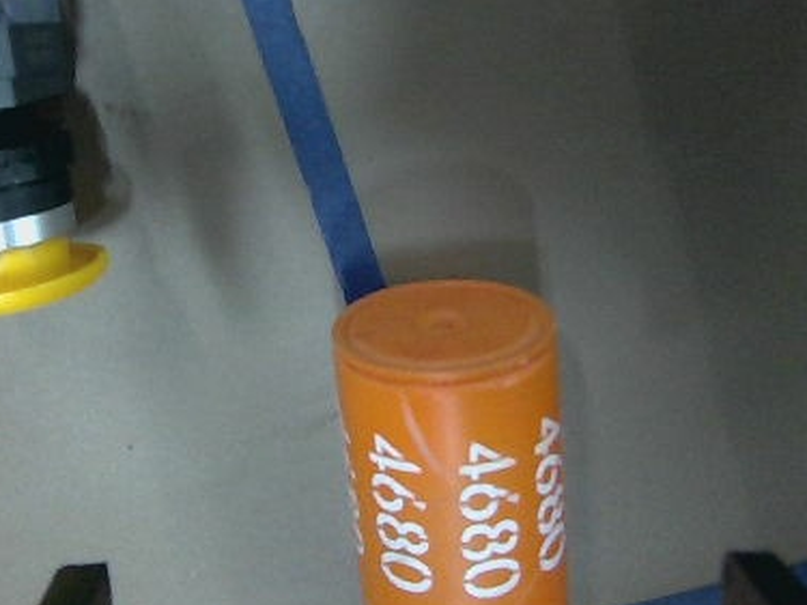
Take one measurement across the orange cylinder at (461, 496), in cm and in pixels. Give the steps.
Real span ~ 4.2 cm
Edges: (354, 504), (562, 489)
Apparent span = sqrt((562 - 354)**2 + (504 - 489)**2) = 209 px
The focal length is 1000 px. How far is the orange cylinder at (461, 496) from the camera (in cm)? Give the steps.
Distance = focal length * real span / apparent span = 1000 * 4.2 / 209 = 20.1 cm
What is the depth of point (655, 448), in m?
0.242
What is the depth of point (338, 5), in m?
0.210
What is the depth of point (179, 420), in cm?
24.0
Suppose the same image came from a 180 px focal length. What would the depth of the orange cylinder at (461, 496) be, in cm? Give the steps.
Distance = focal length * real span / apparent span = 180 * 4.2 / 209 = 3.6 cm
